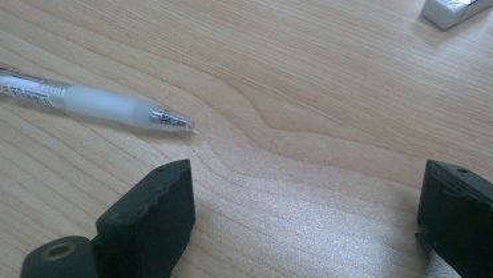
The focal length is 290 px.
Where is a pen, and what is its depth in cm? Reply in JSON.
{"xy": [77, 99], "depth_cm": 11.7}
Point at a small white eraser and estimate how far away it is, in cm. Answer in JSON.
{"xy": [444, 16], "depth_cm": 14.5}
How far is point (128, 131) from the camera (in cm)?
12.0
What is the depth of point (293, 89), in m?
0.131
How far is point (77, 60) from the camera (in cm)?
14.0
